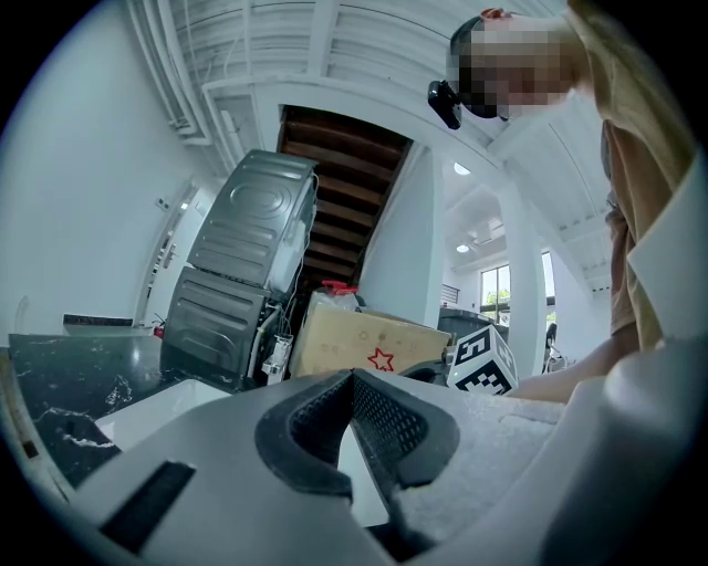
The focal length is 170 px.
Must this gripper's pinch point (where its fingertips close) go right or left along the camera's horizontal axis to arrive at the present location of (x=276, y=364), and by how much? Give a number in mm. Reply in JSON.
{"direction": "left", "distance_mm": 200}

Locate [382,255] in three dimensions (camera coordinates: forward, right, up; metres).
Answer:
(1.928, 0.321, 0.332)

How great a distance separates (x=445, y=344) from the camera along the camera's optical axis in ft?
1.890

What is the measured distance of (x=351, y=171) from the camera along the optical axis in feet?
5.158

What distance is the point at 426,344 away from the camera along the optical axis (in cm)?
56.0

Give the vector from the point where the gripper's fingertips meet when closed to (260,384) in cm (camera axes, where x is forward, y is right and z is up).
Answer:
(32.0, -29.8, -25.5)

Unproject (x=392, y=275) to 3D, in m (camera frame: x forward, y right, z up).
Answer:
(1.463, 0.332, 0.074)

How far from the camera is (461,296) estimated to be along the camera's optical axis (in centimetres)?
409.0

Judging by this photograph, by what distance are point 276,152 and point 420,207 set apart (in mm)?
1560

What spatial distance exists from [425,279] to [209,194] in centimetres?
332.5

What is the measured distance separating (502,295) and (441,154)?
394.9cm

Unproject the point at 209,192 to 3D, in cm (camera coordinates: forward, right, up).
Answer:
(201.3, -236.6, 149.3)

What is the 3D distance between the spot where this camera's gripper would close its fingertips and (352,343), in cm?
42.4

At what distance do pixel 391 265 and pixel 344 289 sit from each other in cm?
87.4

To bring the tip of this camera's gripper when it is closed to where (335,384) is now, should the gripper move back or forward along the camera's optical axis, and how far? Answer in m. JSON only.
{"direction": "back", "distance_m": 0.023}

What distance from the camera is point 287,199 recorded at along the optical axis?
2.780 ft

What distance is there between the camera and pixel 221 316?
67.4cm

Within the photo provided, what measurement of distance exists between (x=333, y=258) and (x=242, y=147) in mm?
1911

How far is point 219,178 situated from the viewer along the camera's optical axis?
80.65 inches

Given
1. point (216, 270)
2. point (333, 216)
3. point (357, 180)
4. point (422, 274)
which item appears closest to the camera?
point (216, 270)

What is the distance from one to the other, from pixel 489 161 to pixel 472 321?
1438 millimetres

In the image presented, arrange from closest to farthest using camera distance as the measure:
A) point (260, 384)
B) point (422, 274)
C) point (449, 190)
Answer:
point (260, 384)
point (422, 274)
point (449, 190)

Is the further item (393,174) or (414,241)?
(393,174)

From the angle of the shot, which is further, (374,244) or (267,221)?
(374,244)

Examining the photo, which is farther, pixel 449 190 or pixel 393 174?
pixel 449 190

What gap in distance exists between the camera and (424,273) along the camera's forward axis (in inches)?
38.13

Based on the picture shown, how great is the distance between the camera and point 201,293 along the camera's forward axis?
665mm
